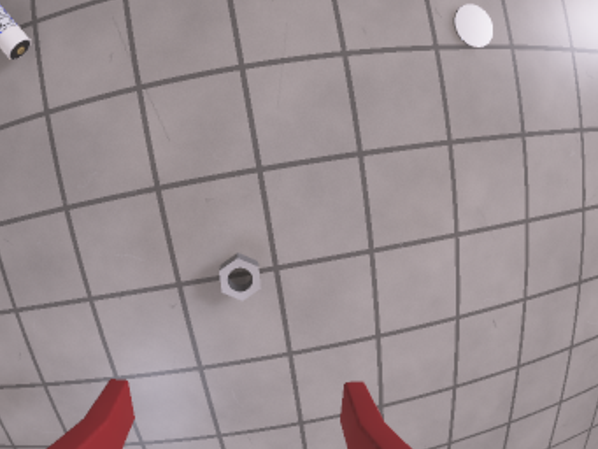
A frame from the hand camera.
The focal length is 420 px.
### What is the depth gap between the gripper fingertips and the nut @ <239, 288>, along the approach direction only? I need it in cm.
The nut @ <239, 288>: 5.2 cm.

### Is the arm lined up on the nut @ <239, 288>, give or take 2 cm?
no

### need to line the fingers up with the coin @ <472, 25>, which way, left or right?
Hmm, right.

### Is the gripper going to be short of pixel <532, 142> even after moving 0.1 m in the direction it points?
no

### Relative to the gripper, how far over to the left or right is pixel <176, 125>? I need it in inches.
Around 1.2 in left.

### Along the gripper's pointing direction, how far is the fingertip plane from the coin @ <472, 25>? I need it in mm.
About 62 mm along the axis.

